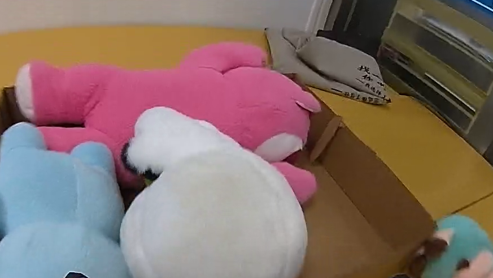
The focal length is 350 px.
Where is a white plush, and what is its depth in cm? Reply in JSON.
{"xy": [216, 232], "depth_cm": 21.9}
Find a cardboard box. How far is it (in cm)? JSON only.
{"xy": [367, 224], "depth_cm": 45.3}
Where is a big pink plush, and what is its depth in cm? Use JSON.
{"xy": [226, 86], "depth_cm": 41.5}
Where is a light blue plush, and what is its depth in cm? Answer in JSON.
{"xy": [47, 212], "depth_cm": 21.2}
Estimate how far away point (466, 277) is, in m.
0.32
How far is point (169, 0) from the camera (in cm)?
88.9
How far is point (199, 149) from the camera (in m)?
0.27
